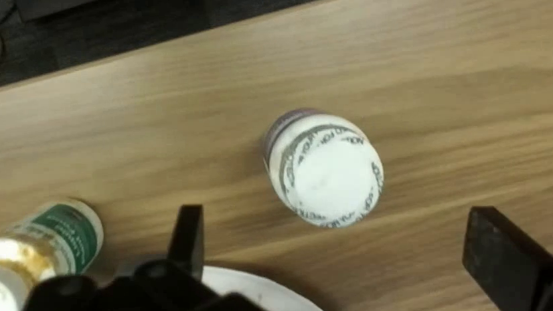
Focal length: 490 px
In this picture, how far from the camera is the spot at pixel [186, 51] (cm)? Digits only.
26.0
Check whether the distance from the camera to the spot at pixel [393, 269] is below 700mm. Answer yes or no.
yes
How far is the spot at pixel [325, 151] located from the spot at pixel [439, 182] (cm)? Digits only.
12.1
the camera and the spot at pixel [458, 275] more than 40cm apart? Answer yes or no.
no
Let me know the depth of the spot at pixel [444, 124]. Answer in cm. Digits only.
28.0
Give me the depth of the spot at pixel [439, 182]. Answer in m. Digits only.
0.286
